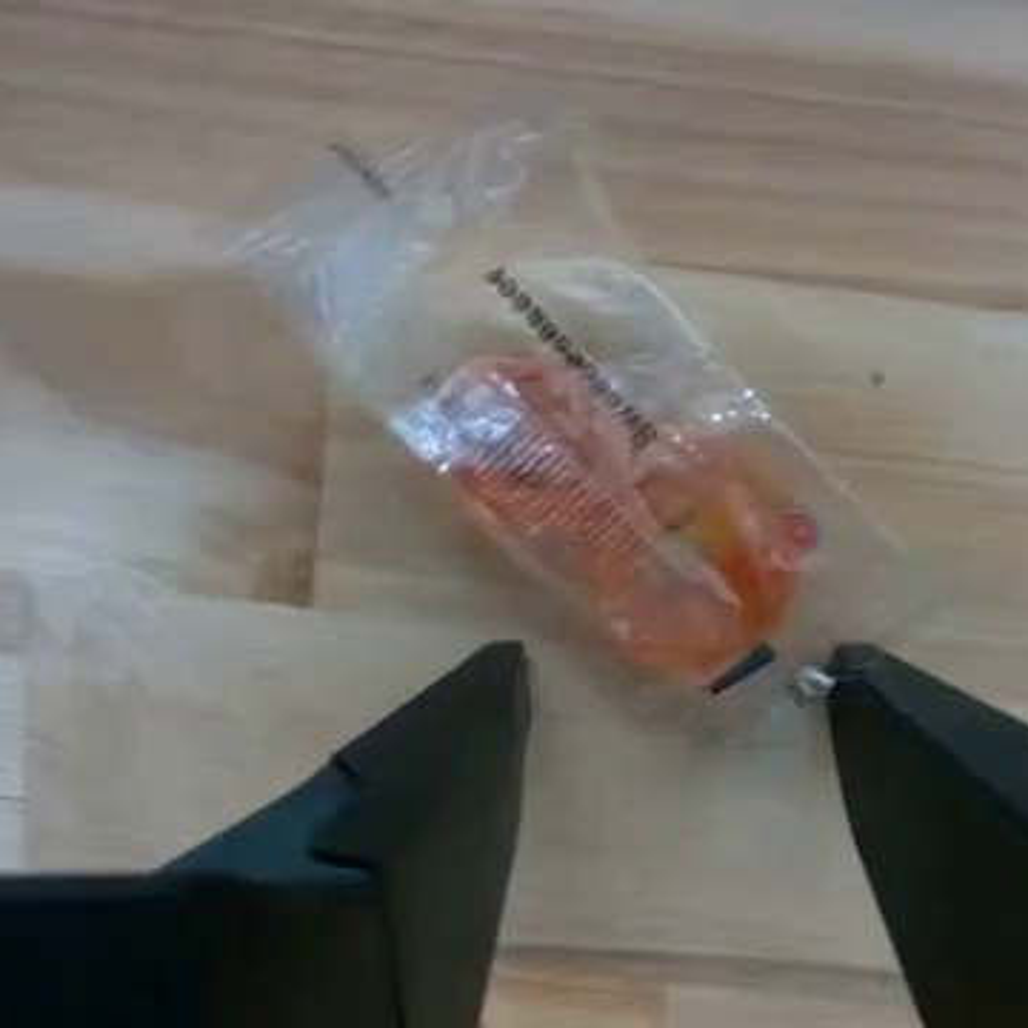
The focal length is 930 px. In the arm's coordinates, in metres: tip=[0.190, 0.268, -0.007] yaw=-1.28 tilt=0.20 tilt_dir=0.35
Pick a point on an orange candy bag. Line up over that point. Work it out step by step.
Orange candy bag: at (618, 515)
Spot straight below the gripper: (681, 683)
Error right in the image ≈ -0.008 m
Error up in the image ≈ 0.020 m
Image right, in the arm's axes = (cos(yaw), sin(yaw)) = (cos(-1.28), sin(-1.28)) = (0.287, -0.958)
Image up, in the arm's axes = (-sin(yaw), cos(yaw)) = (0.958, 0.287)
Move = error right * image right + error up * image up = -0.008 * (0.287, -0.958) + 0.020 * (0.958, 0.287) = (0.017, 0.013) m
Target = tip + move = (0.190, 0.268) + (0.017, 0.013) = (0.207, 0.281) m
Length of the move = sqrt(0.017^2 + 0.013^2) = 0.021 m
Lined up to begin with (within 0.02 m)? 0.021 >= 0.02, so no
